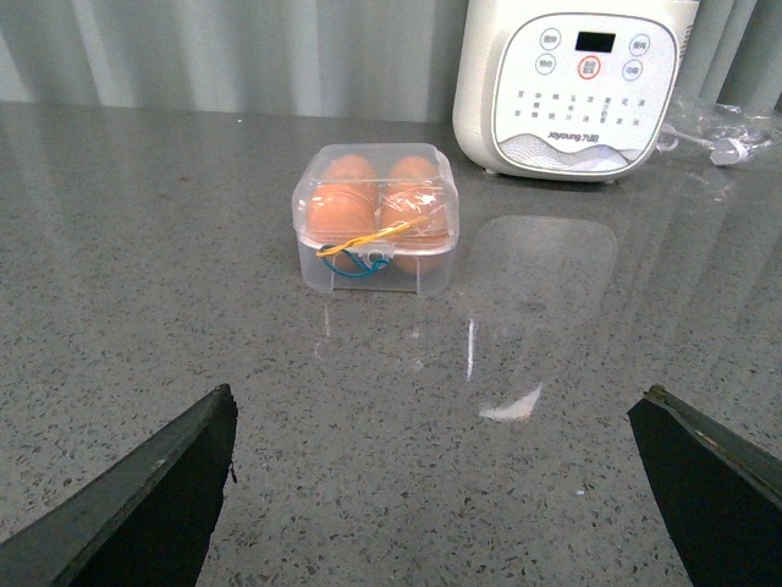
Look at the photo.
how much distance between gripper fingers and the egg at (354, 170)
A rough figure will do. The gap is 0.24 m.
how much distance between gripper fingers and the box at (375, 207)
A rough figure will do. The gap is 0.20 m.
